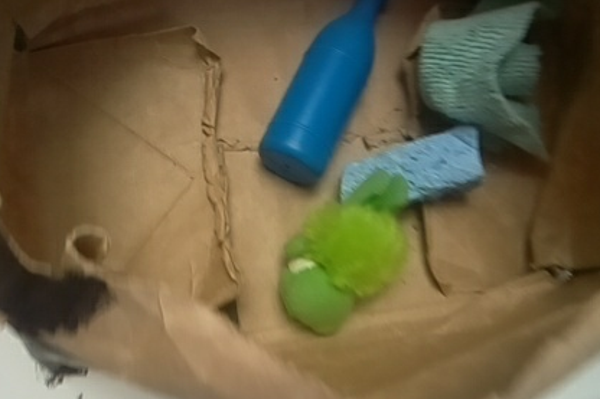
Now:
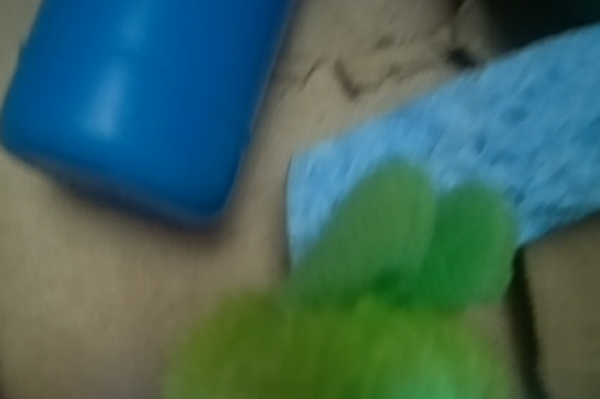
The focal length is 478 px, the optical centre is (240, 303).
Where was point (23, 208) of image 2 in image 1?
[248, 172]
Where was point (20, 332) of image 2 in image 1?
[242, 213]
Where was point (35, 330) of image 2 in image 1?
[247, 214]
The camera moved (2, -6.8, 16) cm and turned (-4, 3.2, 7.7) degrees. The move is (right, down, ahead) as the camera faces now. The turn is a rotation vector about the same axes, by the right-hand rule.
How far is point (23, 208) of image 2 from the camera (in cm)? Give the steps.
In image 1: (248, 172)
Lens distortion: small
Corrected for the turn = (248, 172) rotated by (4, -3.2, -7.7) degrees = (201, 137)
Disparity in x = 201 - 23 = 178 px
Pixels from centre = 201 - 240 = -39 px
Depth = (focal length * move right - pixels from centre * move ahead) / disparity = (478 * 2 - (-39) * 16) / 178 = (956 - (-624)) / 178 = 1580 / 178 = 8.9 cm
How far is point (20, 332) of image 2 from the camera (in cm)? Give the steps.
In image 1: (242, 213)
Lens distortion: small
Corrected for the turn = (242, 213) rotated by (4, -3.2, -7.7) degrees = (201, 180)
Disparity in x = 201 - 20 = 181 px
Pixels from centre = 201 - 240 = -39 px
Depth = (focal length * move right - pixels from centre * move ahead) / disparity = (478 * 2 - (-39) * 16) / 181 = (956 - (-624)) / 181 = 1580 / 181 = 8.7 cm
